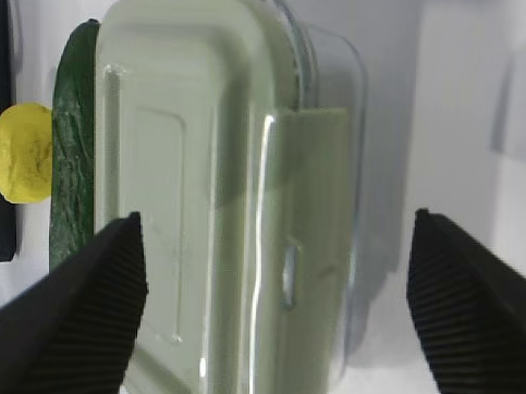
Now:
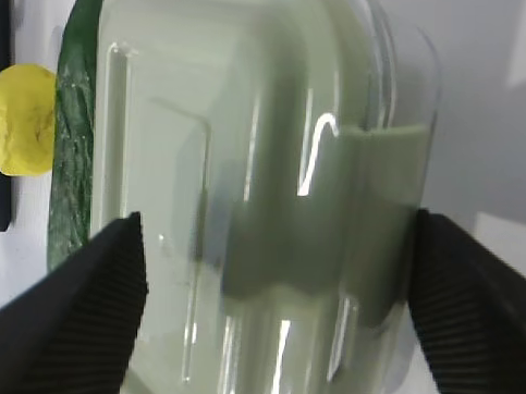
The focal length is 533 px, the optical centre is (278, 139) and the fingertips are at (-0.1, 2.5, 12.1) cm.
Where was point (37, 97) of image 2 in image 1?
[36, 131]
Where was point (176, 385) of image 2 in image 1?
[169, 343]
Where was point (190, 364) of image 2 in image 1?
[180, 321]
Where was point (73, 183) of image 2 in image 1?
[69, 197]
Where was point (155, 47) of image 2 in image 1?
[140, 65]
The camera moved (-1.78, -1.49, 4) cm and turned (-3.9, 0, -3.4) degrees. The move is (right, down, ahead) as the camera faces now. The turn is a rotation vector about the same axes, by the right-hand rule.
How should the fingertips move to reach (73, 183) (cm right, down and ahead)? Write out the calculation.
Match in image 1: (69, 197)
Lens distortion: small
With the camera's turn undone = (69, 197) rotated by (3.9, 0, 3.4) degrees = (68, 148)
Shift in y = 148 - 183 = -35 px
Pixels from centre = 148 - 139 = 9 px
Depth = (focal length × move down - pixels from centre × move ahead) / shift = (533 × (-1.49) - 9 × 4) / (-35) = (-794.17 - 36) / (-35) = -830.17 / (-35) = 23.7 cm
Right of the camera = (x - centre x) × depth / focal length = (73 - 278) × 23.7 / 533 = -9.1 cm
Down from the camera = (y - centre y) × depth / focal length = (183 - 139) × 23.7 / 533 = 2.0 cm
From the fingertips = (right, down, depth) - fingertips = (-9.1, 2.0, 23.7) - (-0.1, 2.5, 12.1) = (-9.0, -0.5, 11.6) cm
Between the fingers? no
